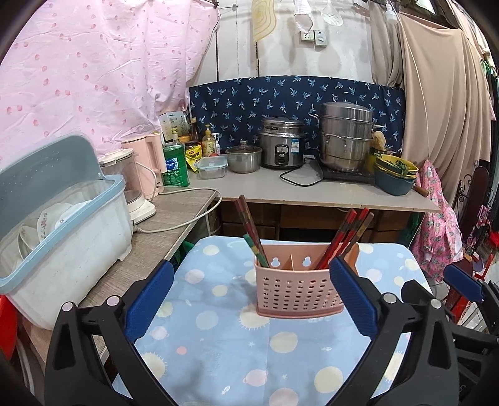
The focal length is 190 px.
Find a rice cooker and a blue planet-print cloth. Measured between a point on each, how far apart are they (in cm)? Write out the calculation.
Rice cooker: pixel (281, 136), depth ~ 89.1 cm
Blue planet-print cloth: pixel (206, 346), depth ~ 27.5 cm
Difference across the image ~ 63.4 cm
Depth difference = 89.1 - 27.5 = 61.6 cm
Total distance = sqrt(difference across the image**2 + depth difference**2) = sqrt(63.4**2 + 61.6**2) = 88.4 cm
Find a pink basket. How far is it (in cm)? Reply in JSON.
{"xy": [292, 289], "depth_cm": 28.7}
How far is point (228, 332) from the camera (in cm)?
30.4
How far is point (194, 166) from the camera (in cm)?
100.2
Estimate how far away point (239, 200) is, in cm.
29.2
